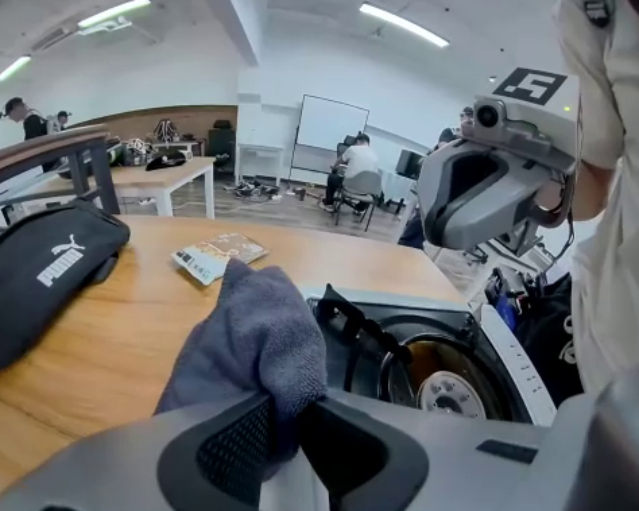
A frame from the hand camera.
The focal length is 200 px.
In the real scene, the cloth at pixel [252, 337] and the spot at [398, 204] are separated by 178.4 in, point to point.
The camera depth at the cloth at pixel [252, 337] is 4.0 in.
The distance from the camera to the spot at [426, 308] is 8.4 in.
In this image, the depth of the spot at [153, 372] is roughly 5.4 in.
Relative to the camera, the spot at [108, 353] sits at a depth of 5.1 in.
Looking through the camera, the spot at [302, 379] is about 3.5 in away.
Between the spot at [108, 353] and the spot at [310, 340], the distance is 8.9 in.
